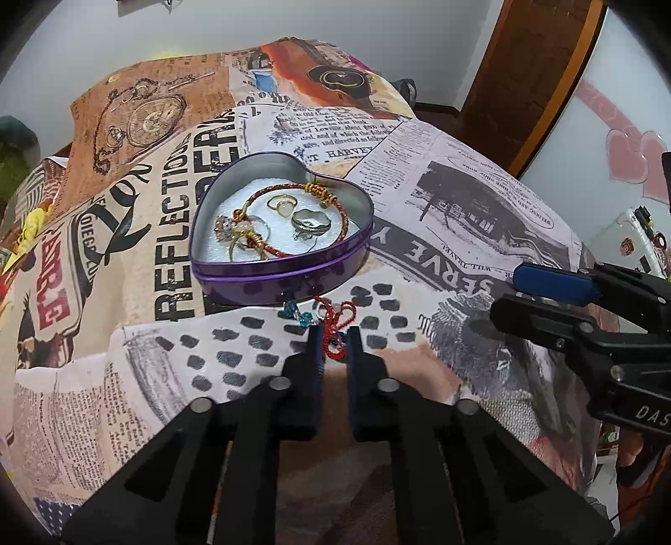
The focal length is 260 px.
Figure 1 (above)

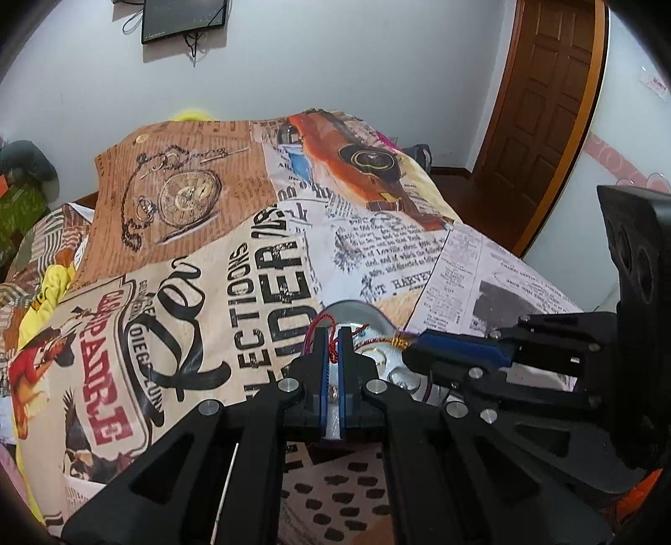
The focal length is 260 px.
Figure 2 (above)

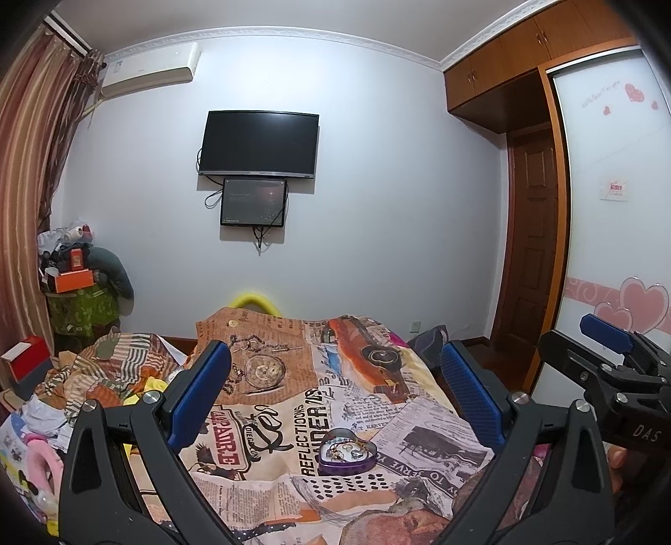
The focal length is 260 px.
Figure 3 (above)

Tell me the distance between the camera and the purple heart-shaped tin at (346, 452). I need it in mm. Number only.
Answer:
356
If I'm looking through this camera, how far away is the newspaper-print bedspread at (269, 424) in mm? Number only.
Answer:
459
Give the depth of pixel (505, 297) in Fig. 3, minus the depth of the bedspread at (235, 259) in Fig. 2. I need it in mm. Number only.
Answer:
1678
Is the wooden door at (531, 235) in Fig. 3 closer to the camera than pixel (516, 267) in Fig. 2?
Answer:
no
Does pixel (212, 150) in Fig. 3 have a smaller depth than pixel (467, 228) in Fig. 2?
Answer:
no
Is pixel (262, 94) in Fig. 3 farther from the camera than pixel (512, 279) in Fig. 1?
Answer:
yes
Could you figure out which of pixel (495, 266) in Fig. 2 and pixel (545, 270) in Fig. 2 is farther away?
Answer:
pixel (545, 270) in Fig. 2
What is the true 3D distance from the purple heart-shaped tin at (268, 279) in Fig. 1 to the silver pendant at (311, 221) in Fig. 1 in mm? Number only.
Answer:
43
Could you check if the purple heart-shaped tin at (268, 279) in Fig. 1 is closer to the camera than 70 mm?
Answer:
no
